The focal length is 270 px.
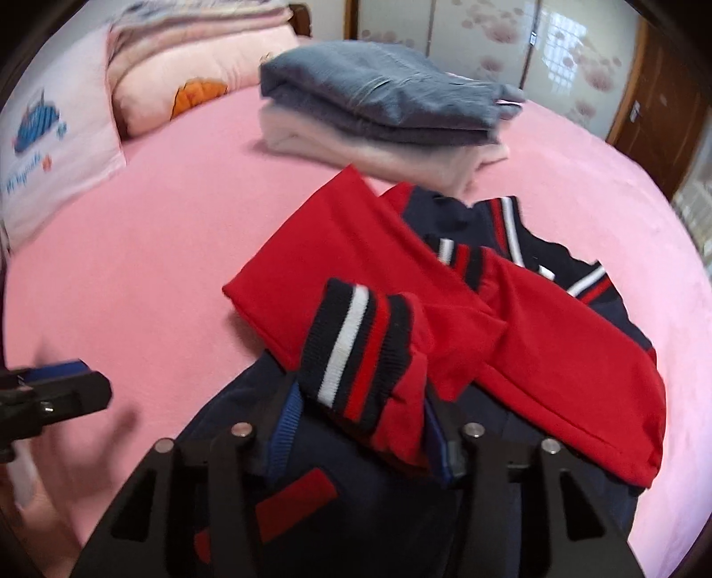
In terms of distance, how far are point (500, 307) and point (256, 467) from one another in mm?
152

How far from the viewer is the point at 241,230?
0.202 m

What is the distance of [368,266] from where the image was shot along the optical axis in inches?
6.09

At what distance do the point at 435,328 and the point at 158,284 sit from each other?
0.643 ft

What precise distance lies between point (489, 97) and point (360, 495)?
306 mm

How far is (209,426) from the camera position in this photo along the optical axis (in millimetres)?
112

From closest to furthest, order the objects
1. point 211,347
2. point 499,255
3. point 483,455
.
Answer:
point 483,455 → point 211,347 → point 499,255

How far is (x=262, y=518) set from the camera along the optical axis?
0.303 ft

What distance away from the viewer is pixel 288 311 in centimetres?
13.6

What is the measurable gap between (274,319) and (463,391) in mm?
105

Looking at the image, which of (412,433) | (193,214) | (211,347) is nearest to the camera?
(412,433)

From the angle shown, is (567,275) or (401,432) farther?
(567,275)

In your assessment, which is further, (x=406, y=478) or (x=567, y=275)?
(x=567, y=275)

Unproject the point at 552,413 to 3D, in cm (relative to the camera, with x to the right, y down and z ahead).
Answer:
(11.5, 6.3, 12.0)

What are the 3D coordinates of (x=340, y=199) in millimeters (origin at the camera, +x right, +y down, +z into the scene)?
(-10, -69, 165)

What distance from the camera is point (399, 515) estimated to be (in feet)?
0.318

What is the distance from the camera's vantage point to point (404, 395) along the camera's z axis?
9.5 cm

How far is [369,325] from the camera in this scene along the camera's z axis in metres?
0.111

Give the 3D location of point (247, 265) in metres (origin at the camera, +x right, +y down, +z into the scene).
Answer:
(-0.061, -0.023, 0.144)

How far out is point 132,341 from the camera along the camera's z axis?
14.1 cm

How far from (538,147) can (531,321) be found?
0.462 m

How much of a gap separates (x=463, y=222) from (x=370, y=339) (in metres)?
0.128

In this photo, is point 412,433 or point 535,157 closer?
point 412,433
